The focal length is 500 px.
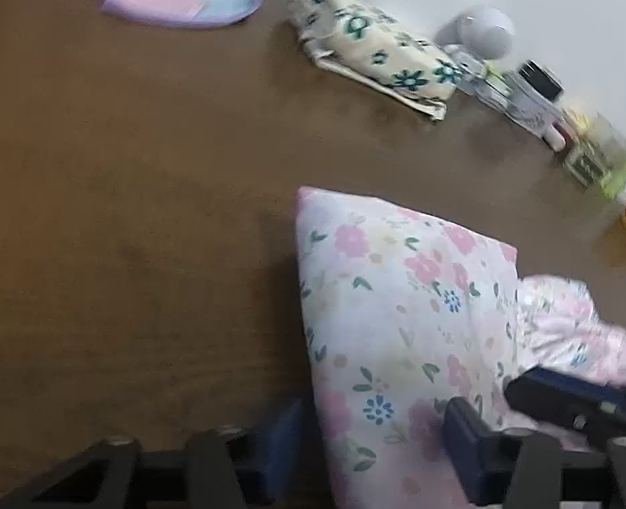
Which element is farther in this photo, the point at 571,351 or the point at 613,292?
the point at 613,292

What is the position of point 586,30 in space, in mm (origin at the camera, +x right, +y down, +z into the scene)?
(458, -402, 713)

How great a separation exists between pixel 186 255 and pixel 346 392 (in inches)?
3.42

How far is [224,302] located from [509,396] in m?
0.132

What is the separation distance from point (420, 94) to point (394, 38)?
0.224 feet

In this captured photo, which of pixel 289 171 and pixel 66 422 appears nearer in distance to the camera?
pixel 66 422

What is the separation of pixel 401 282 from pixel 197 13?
0.310 m

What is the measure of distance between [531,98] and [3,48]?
0.741 meters

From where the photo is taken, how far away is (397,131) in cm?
41.8

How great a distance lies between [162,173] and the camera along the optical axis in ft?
0.739

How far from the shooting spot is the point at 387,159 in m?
0.365

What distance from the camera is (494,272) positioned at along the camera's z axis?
0.746ft

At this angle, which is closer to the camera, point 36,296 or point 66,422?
point 66,422

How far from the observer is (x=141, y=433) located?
0.138 meters

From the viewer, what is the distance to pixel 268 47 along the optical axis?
0.406 m

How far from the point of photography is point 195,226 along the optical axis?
21.3 cm

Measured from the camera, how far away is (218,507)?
7.2 centimetres

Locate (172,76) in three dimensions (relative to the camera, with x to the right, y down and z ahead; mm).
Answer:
(-90, -111, 293)

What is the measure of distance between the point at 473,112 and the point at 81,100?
20.76 inches

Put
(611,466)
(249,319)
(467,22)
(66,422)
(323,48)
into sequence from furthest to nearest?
(467,22), (323,48), (249,319), (66,422), (611,466)

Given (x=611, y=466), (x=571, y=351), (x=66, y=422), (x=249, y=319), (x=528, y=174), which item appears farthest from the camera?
(x=528, y=174)

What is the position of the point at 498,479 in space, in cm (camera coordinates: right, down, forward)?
(4.0, 4.9, 9.6)

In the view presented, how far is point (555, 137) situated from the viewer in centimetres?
77.4
